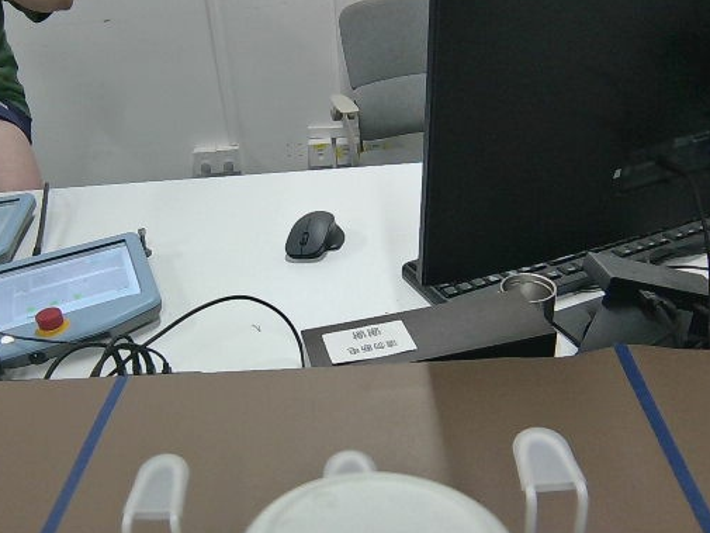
**Distance of point (480, 283) from the lens? Answer in cm. Leave out the unit.**
77.5

**How far away does point (187, 259) sit from the point where this was shot? Answer in cm. Leave out the unit.**
91.2

**how far apart point (220, 45) and point (435, 523)
Answer in cm. Leave out the unit.**
229.0

**Compare the depth of point (304, 48) and point (279, 191); which is closer to the camera?**
point (279, 191)

**How far back from the lens is point (578, 235)? Answer in cm. Leave out the unit.**
58.8

**Camera-to-point (220, 45) range? Answer in cm. Leave out the unit.**
223.6

**I want to know how far point (435, 523) is from the camera. Answer in cm. Leave out the unit.**
15.2

